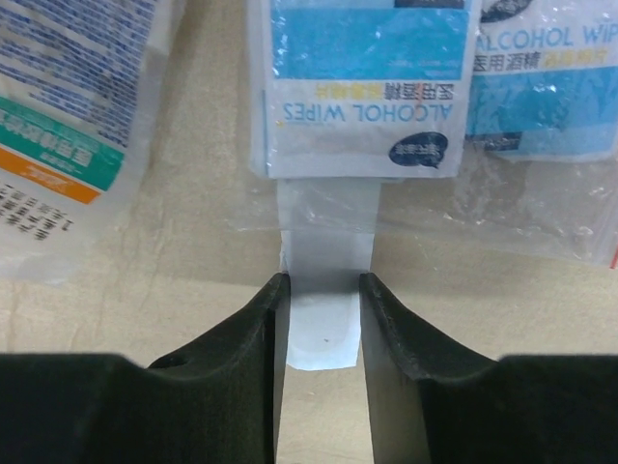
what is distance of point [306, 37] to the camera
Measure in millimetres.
97

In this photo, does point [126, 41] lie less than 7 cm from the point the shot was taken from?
No

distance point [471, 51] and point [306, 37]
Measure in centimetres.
4

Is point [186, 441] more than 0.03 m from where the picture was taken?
Yes

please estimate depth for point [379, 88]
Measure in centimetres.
10

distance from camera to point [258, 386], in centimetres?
8

